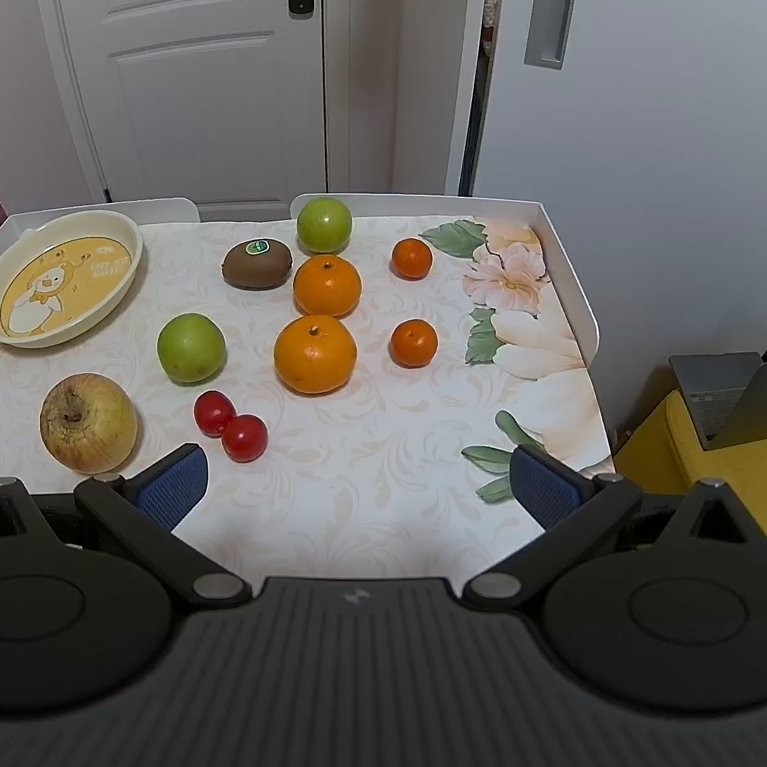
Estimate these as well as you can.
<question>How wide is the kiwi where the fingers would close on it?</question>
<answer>Something like 0.05 m.</answer>
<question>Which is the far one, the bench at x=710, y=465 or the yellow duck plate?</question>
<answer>The bench sits farther back.</answer>
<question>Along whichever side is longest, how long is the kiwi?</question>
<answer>It measures roughly 0.07 m.</answer>
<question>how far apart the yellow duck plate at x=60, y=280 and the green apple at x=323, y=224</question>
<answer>0.29 m</answer>
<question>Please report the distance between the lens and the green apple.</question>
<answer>0.45 m or so.</answer>
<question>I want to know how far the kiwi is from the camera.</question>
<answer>Around 0.42 m.</answer>
